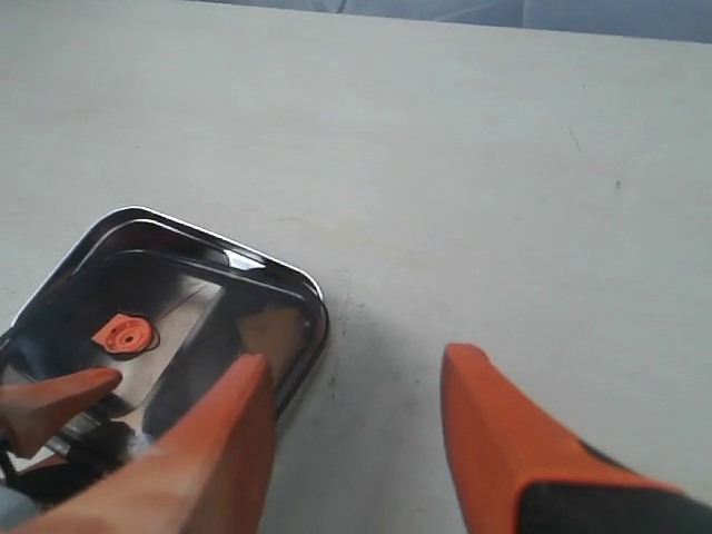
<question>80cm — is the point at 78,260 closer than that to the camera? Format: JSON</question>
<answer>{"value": true}</answer>
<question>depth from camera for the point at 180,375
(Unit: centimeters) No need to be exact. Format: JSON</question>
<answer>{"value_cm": 39}</answer>
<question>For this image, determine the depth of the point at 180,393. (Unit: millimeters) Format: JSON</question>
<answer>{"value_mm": 383}</answer>
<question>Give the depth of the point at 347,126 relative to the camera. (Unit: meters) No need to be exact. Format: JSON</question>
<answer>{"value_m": 0.54}</answer>
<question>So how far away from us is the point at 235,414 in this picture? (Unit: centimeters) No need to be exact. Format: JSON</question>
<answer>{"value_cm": 9}</answer>
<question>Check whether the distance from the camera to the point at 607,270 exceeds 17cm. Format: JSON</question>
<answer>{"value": true}</answer>
